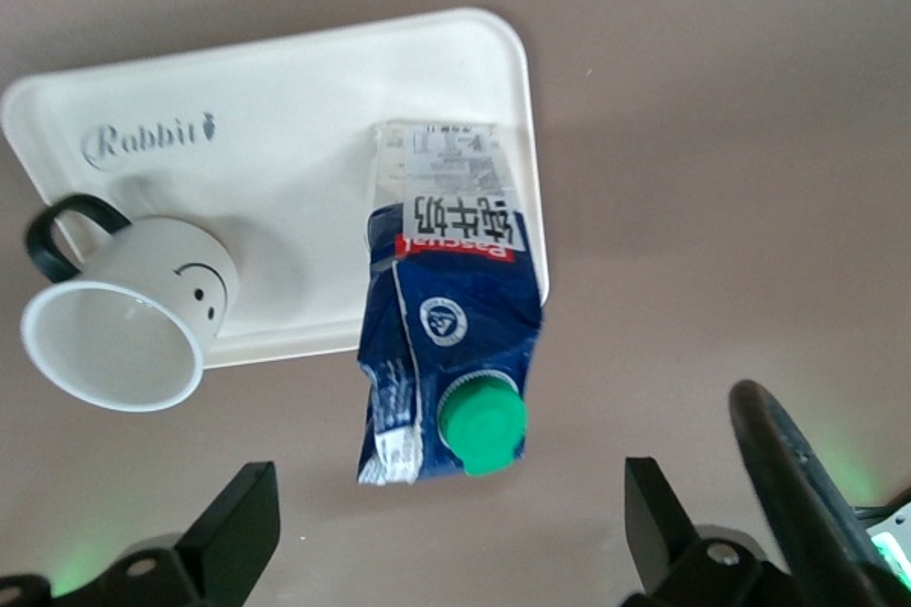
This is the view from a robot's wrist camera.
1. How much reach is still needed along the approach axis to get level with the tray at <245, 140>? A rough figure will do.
21 cm
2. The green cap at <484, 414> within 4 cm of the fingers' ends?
yes
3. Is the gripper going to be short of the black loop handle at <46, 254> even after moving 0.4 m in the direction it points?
no
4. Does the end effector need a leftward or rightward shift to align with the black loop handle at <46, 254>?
left
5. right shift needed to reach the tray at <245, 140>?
no
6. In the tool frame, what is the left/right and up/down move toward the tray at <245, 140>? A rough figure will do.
left 14 cm / up 11 cm
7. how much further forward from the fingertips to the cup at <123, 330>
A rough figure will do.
21 cm
